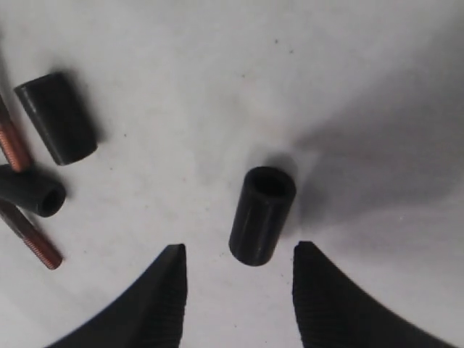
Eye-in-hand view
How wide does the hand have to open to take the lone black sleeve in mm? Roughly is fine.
Approximately 17 mm.
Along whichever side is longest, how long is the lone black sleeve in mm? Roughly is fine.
Approximately 37 mm.
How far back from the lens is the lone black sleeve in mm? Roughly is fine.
Approximately 119 mm.
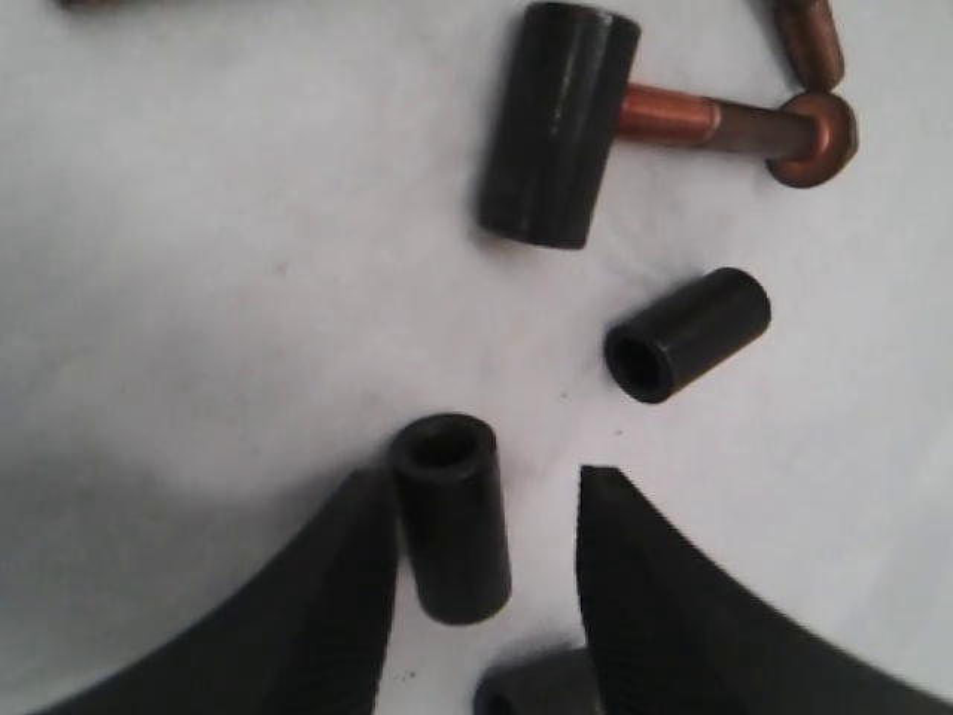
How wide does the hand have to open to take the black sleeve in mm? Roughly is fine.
Approximately 17 mm.
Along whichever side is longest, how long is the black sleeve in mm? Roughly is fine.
Approximately 35 mm.
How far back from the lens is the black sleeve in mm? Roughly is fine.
Approximately 114 mm.
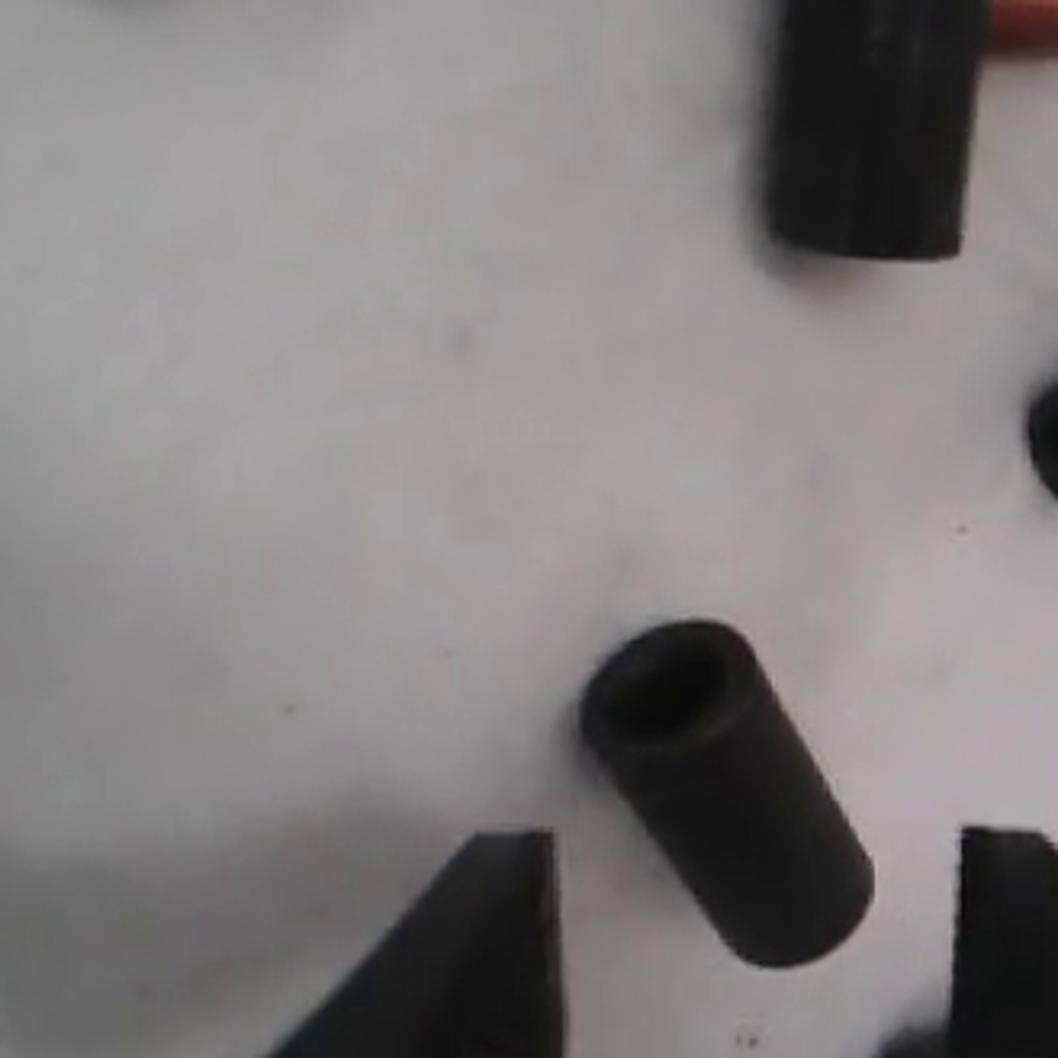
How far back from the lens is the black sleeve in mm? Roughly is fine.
Approximately 149 mm.
